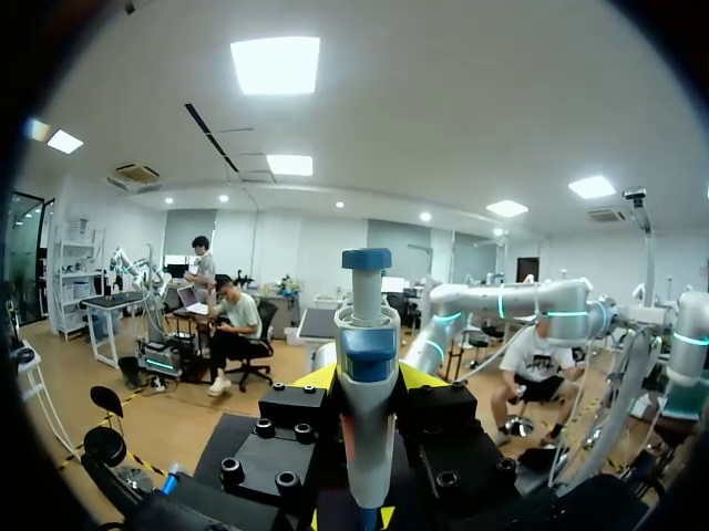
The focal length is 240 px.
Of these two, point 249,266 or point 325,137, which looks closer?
point 325,137

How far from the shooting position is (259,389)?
2.049 m

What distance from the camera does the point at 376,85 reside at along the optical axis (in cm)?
129.9

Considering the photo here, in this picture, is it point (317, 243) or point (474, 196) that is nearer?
point (474, 196)

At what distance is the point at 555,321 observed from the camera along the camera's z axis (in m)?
0.452

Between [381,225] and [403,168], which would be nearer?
[403,168]

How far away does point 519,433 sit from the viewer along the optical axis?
1.391 m

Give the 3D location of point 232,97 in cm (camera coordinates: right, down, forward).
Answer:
(-108.7, -145.9, 126.1)

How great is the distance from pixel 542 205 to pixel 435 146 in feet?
8.303

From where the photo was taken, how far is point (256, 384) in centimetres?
214.2

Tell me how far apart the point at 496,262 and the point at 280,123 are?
646.4cm

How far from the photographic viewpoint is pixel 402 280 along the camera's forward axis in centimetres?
563.2

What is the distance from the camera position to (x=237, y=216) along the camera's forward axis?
4.800m

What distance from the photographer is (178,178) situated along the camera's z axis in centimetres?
273.1

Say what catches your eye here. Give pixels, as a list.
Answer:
- pipette (367, 331)

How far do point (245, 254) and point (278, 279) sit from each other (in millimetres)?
1012

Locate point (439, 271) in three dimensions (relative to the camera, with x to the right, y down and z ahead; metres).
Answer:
(1.916, -0.128, 5.924)

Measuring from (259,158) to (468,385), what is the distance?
3908 millimetres
